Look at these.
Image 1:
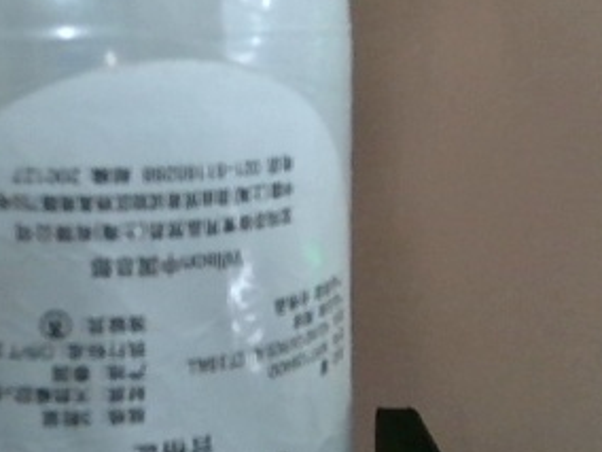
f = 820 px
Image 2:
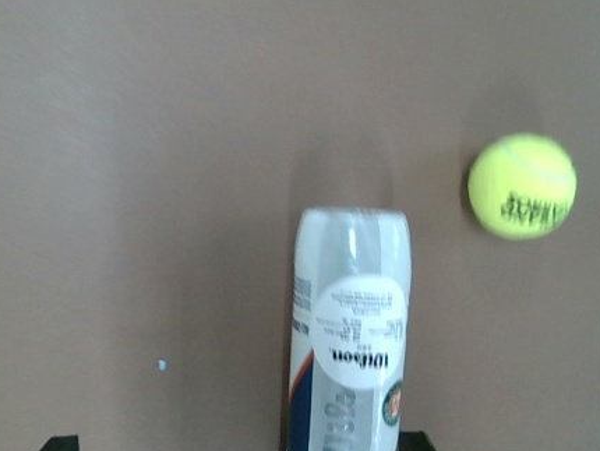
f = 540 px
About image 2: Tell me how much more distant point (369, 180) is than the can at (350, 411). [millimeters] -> 62 mm.
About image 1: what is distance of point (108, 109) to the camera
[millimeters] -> 88 mm.
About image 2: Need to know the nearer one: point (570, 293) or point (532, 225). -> Point (532, 225).
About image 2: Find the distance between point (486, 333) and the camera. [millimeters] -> 428 mm.
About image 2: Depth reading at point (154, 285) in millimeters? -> 356 mm.
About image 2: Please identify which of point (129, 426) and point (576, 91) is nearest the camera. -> Point (129, 426).
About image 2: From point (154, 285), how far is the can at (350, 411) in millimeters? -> 151 mm.
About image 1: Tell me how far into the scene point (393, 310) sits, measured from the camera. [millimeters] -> 190 mm.
